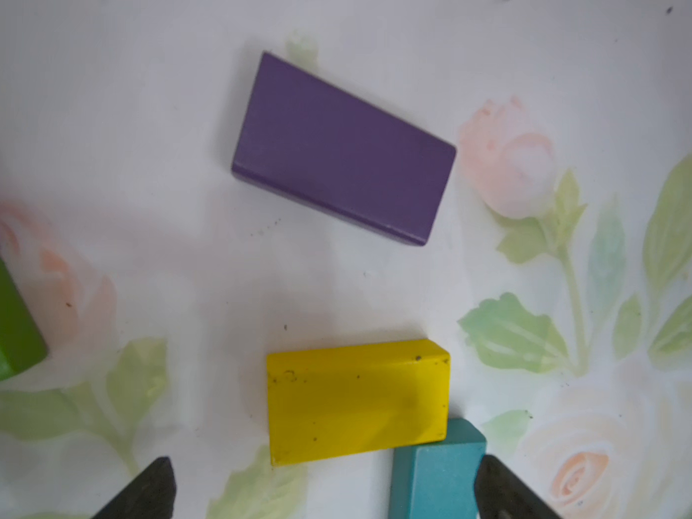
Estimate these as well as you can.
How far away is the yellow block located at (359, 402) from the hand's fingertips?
approximately 0.9 in
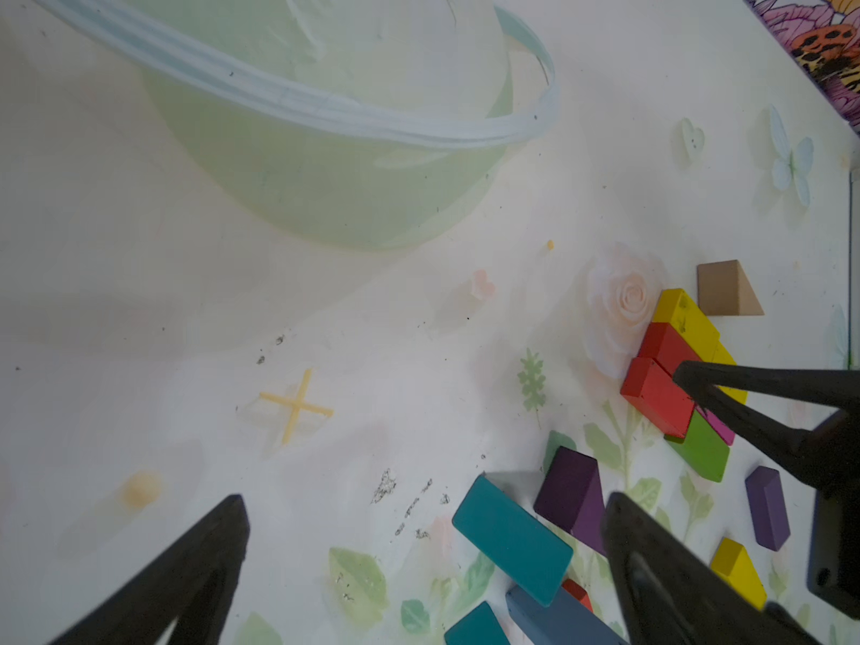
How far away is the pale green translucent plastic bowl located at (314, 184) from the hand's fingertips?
approximately 5.8 in
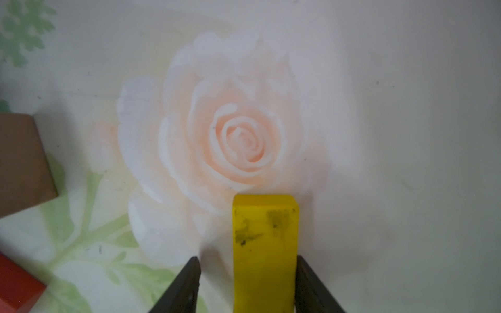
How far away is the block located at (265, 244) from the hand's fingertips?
approximately 0.9 in
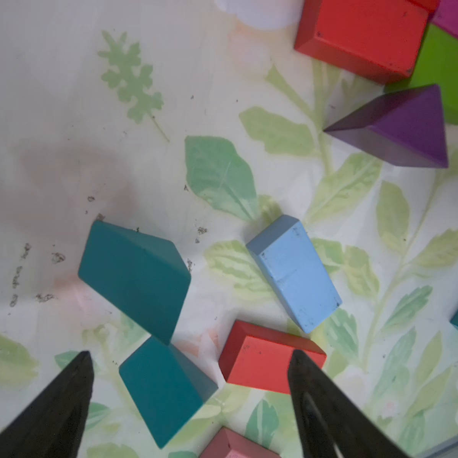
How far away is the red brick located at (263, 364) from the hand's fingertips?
approximately 2.8 in
